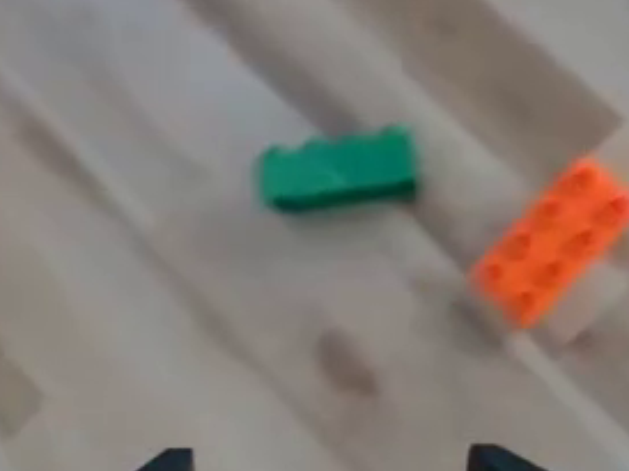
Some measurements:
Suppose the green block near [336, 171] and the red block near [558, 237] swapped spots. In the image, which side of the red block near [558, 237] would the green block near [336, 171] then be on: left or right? right
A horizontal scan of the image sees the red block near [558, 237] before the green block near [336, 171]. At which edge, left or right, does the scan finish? left
